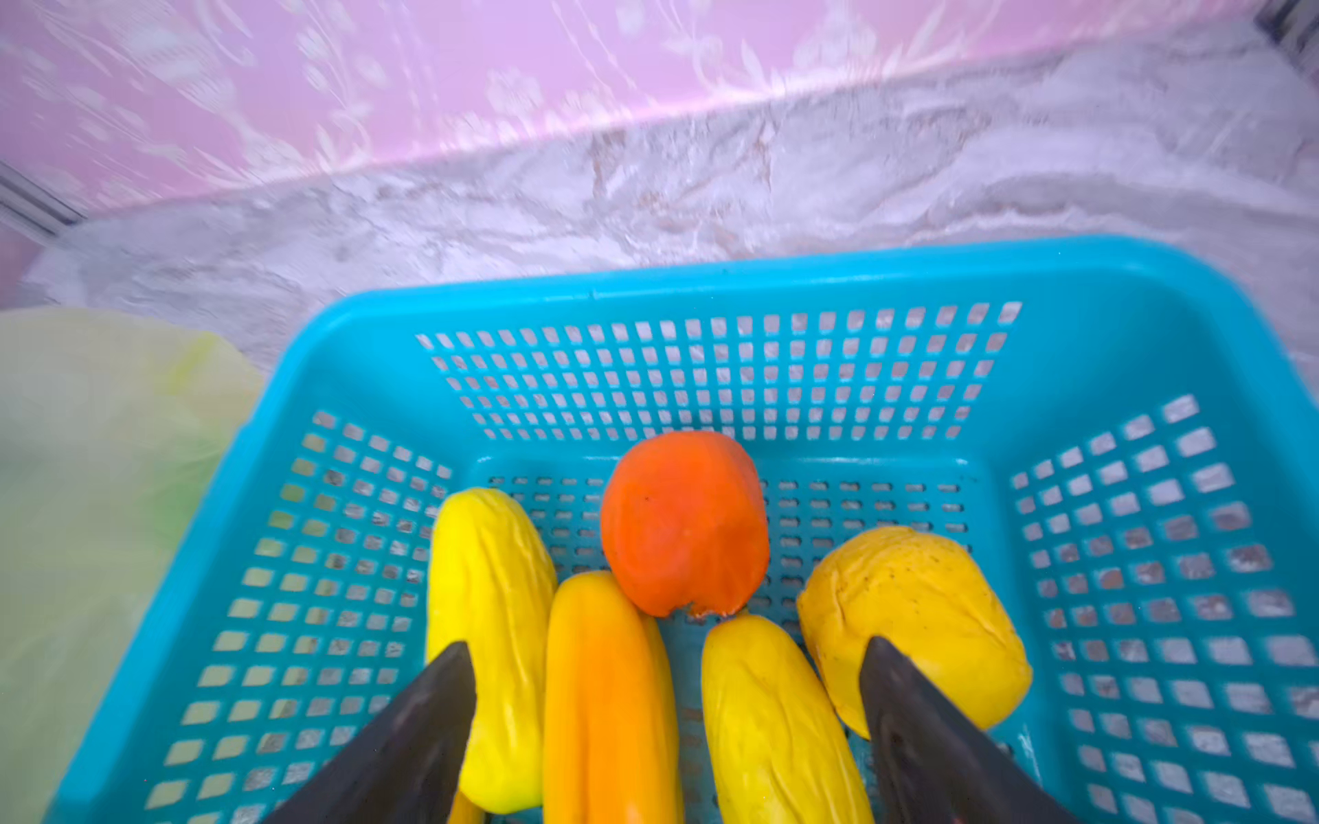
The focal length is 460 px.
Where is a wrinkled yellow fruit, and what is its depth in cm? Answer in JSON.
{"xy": [780, 757], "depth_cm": 15.5}
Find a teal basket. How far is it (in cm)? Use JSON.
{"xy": [1051, 402], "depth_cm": 18.6}
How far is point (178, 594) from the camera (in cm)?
16.4
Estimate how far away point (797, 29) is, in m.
0.366
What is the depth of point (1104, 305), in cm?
15.6
